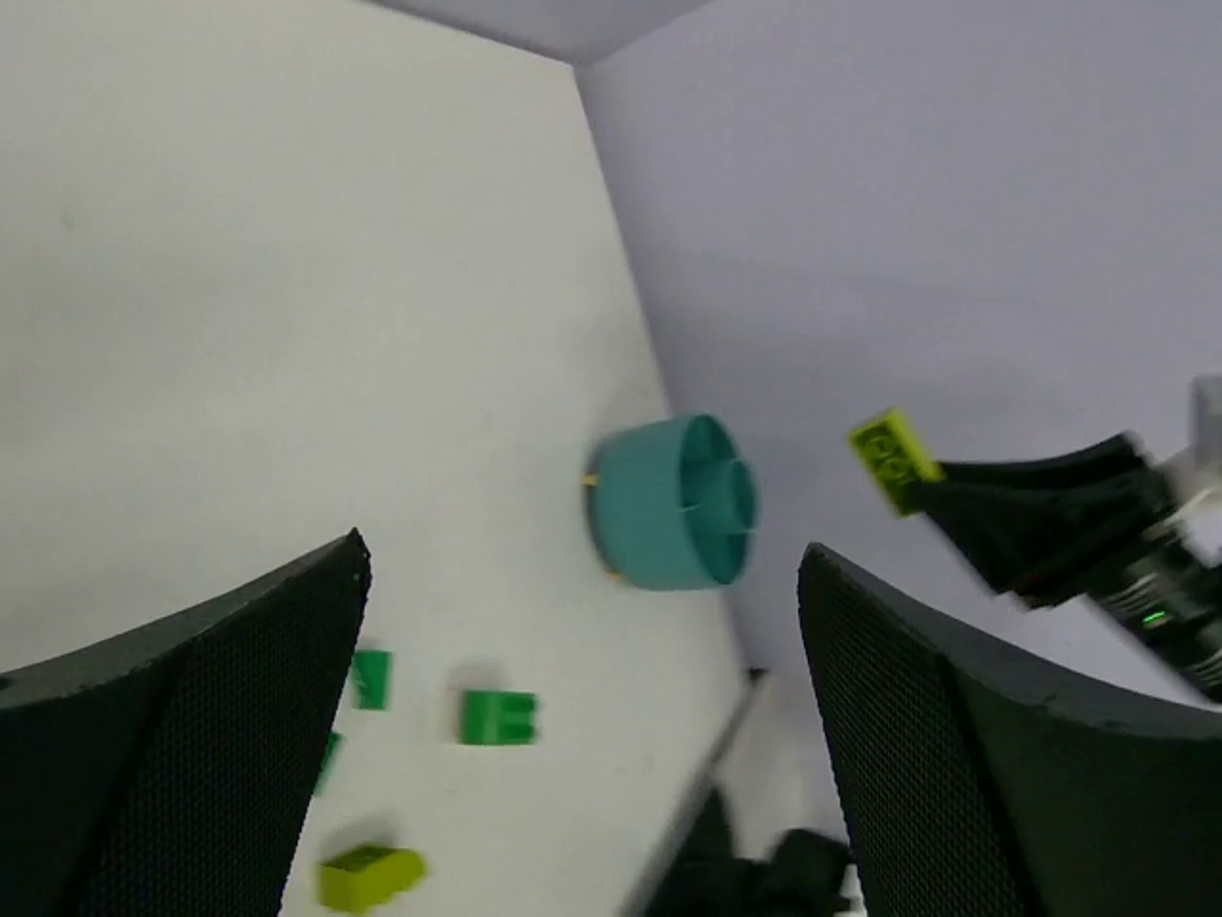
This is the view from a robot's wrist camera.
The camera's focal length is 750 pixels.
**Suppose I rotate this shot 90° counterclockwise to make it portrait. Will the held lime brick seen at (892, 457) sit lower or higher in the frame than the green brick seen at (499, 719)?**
higher

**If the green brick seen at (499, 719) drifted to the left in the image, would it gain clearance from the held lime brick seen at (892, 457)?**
yes

